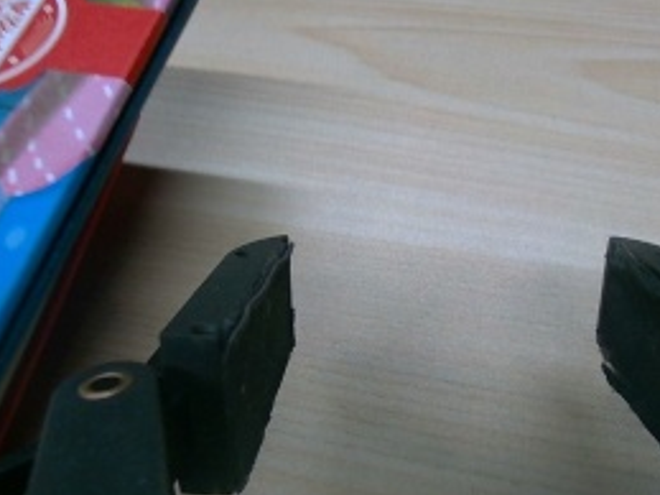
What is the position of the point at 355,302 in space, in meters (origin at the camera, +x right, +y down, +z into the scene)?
(0.006, 0.012, 0.128)

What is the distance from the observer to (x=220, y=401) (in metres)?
0.070

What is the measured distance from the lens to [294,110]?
0.160m

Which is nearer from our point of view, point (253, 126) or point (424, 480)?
point (424, 480)

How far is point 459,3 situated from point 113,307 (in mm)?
134

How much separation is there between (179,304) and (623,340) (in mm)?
96

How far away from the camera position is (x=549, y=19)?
162 mm

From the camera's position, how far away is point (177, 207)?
0.149 metres

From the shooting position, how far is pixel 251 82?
169 millimetres

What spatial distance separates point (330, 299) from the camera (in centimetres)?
12.9

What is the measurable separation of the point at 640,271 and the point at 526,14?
11.6 centimetres

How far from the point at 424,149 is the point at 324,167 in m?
0.027

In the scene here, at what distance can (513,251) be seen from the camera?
0.415ft

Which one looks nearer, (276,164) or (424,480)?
(424,480)

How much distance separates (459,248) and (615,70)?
7.4 centimetres

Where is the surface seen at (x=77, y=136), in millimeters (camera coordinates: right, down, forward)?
(-44, -19, 102)

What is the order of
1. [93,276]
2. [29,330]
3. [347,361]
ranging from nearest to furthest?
[29,330]
[347,361]
[93,276]

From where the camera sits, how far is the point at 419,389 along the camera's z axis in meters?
0.115

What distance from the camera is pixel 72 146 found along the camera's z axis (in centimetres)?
10.1

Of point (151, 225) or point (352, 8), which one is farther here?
point (352, 8)

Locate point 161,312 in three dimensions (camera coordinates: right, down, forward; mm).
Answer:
(-39, 15, 135)

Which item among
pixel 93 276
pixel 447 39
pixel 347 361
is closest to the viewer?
pixel 347 361

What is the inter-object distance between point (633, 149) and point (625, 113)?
12 millimetres
